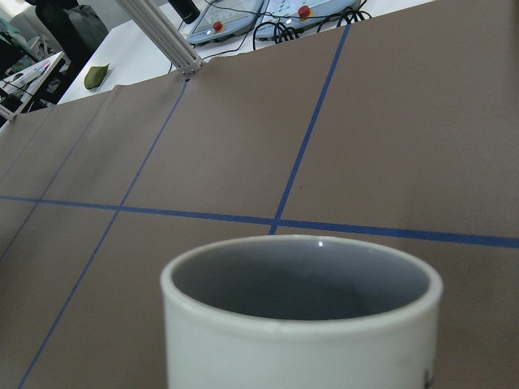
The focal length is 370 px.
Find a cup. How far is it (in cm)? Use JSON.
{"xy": [300, 323], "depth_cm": 8.7}
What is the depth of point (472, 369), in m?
0.316
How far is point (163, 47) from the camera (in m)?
0.842
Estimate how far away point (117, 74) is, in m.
1.424
